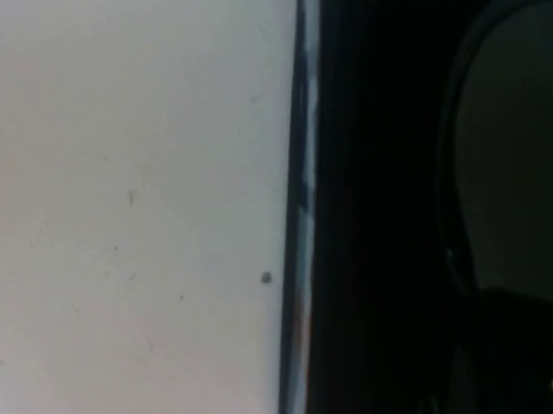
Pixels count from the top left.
**Question:** Roughly how far is the surface at (x=33, y=360) from the surface at (x=249, y=148) in the actual scene?
A. 4.1 centimeters B. 0.9 centimeters C. 8.8 centimeters D. 2.0 centimeters
**Answer:** C

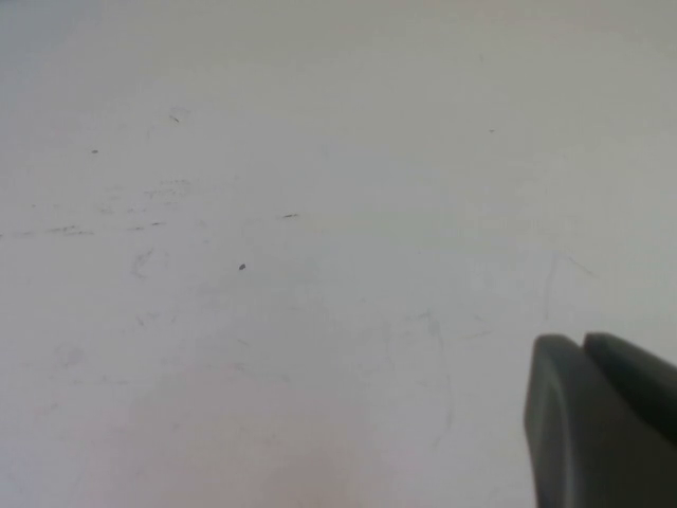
**Question:** Roughly how far is the surface at (x=91, y=153) from the surface at (x=97, y=146) in the actual scene? (in centimetres)
**Answer:** 1.0 centimeters.

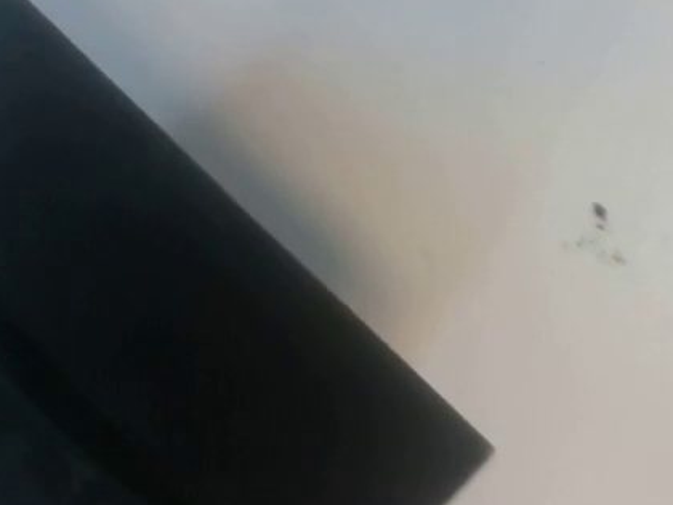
**Question:** Roughly how far is the surface at (x=529, y=321) from the surface at (x=314, y=454) in the actual scene?
A. 13.4 centimeters B. 7.6 centimeters
**Answer:** B

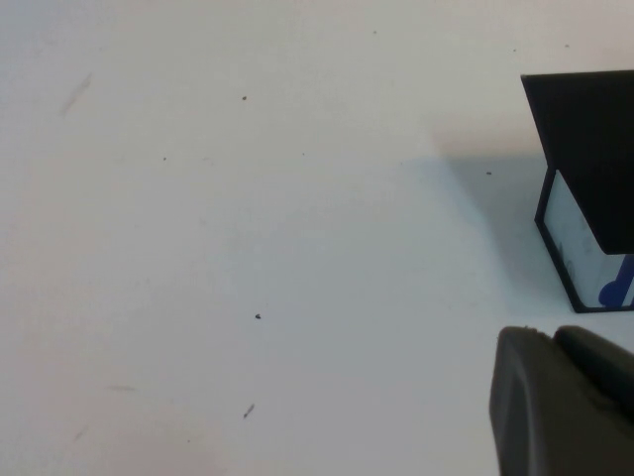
**Question:** Roughly how far is the surface at (x=181, y=400) from the surface at (x=285, y=426) in the actual scene?
A. 5.4 centimeters B. 3.0 centimeters
**Answer:** A

